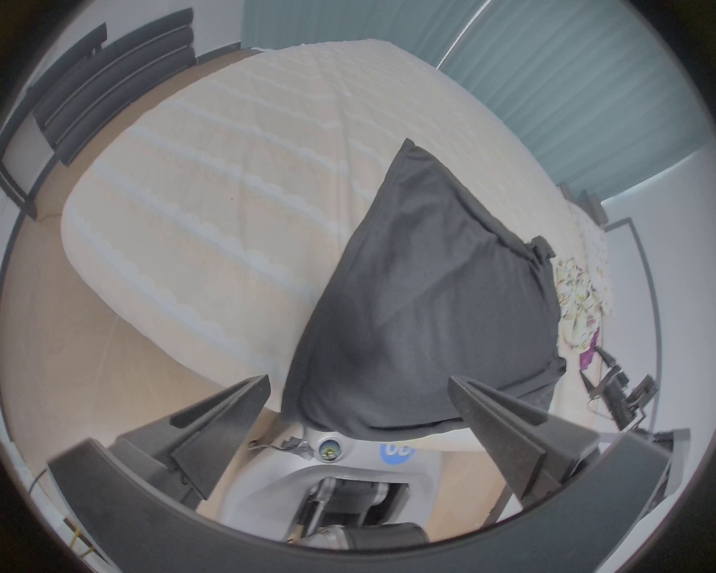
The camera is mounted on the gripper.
Ranking the point at [501, 325] and the point at [288, 124] by depth, the farther comes out as the point at [501, 325].
The segment joining the point at [205, 229] and the point at [367, 254] has a length of 16.8 centimetres.
The depth of the point at [367, 254] is 20.5 centimetres.
The point at [205, 229] has a depth from the camera of 15.5 centimetres.
Comparing how far the point at [451, 226] and the point at [357, 277] are from the camera, the nearer is the point at [357, 277].
The distance from the point at [291, 139] to the point at [288, 124] is 3.7 centimetres.
